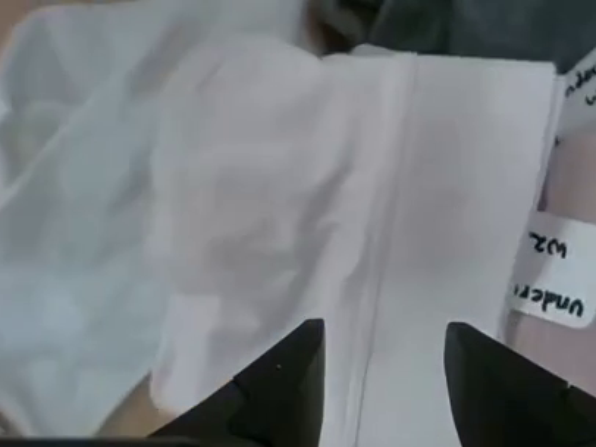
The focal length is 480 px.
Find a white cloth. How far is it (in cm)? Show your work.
Pixel: (348, 166)
Opposite edges: (156, 187), (509, 275)
Apparent size = sqrt((509 - 156)^2 + (275 - 187)^2) = 364 px
True size ≈ 13.1 cm
Depth = focal length * true size / apparent size = 480 * 13.1 / 364 = 17.3 cm
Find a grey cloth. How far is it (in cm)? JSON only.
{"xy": [535, 30], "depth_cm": 16.8}
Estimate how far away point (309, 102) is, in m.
0.158
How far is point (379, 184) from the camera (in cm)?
15.8
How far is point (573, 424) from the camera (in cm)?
6.2
